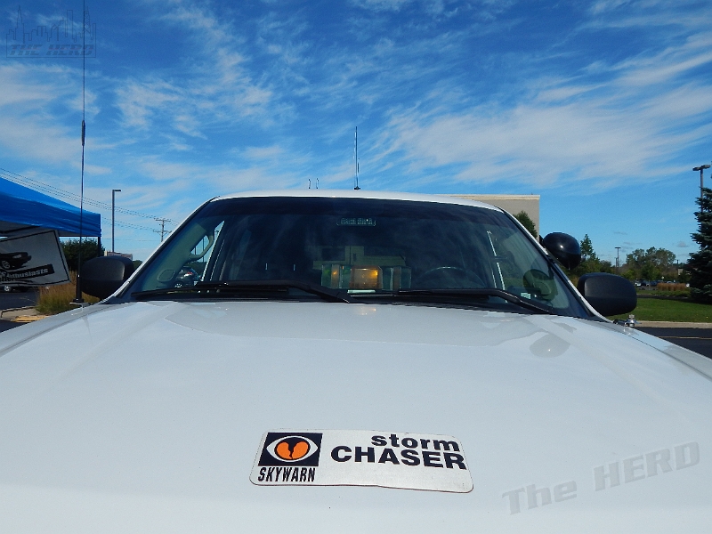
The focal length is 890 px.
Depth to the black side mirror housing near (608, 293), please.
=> 2.92 m.
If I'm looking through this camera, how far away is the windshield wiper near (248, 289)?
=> 2.70 m.
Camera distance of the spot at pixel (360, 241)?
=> 3.07 m.
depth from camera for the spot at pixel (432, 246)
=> 3.11 m.
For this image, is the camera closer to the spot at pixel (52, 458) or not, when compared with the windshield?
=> Yes.
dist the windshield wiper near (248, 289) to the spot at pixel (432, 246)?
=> 0.74 m.
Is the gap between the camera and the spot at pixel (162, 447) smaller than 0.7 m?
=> No.
